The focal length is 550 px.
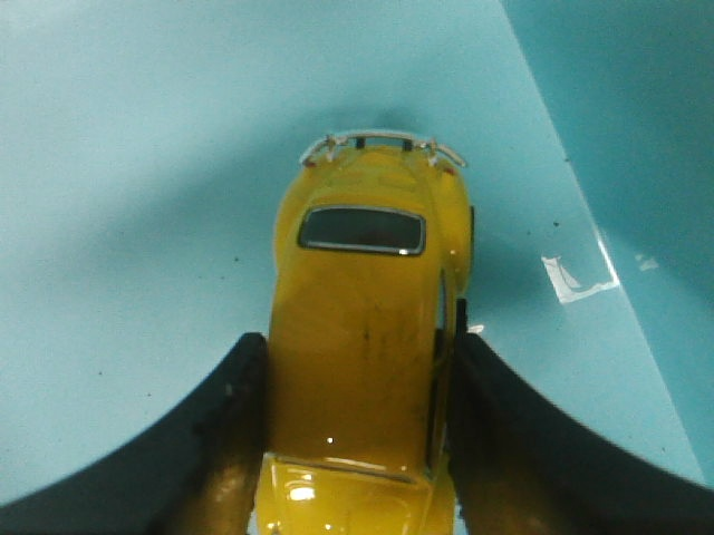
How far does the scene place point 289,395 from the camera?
0.100 meters

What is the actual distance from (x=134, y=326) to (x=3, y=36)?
3.74 inches

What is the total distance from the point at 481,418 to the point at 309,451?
3.2 centimetres

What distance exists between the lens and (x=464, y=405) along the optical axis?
97mm

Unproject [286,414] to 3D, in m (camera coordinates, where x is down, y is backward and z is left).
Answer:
(0.031, -0.100, 0.013)

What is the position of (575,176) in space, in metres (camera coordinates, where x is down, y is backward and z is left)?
(-0.021, -0.170, -0.067)

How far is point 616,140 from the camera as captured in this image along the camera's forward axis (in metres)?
0.153

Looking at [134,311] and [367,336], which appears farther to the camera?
[134,311]

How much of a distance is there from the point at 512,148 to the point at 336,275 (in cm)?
9.0

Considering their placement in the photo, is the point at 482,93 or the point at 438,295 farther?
the point at 482,93

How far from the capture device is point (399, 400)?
9.9cm

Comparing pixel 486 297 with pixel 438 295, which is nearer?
pixel 438 295

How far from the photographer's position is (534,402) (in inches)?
3.28

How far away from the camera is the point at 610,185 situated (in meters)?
0.164

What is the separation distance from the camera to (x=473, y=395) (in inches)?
3.59

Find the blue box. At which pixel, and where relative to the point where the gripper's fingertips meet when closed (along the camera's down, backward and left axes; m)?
(135, 167), offset (-0.057, -0.053, 0.067)

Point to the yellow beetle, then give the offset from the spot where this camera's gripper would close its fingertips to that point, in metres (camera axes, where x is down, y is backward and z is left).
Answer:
(363,336), offset (-0.016, 0.016, -0.001)

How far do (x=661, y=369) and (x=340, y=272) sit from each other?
0.410ft

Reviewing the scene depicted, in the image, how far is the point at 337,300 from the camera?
103 millimetres
